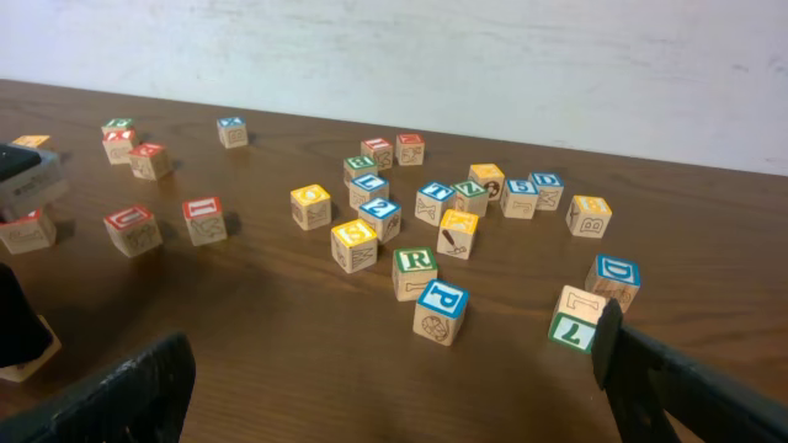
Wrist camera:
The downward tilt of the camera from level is 35 deg.
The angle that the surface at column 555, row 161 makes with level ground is 0 deg.
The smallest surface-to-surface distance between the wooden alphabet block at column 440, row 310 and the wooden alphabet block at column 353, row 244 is 2.6 in.
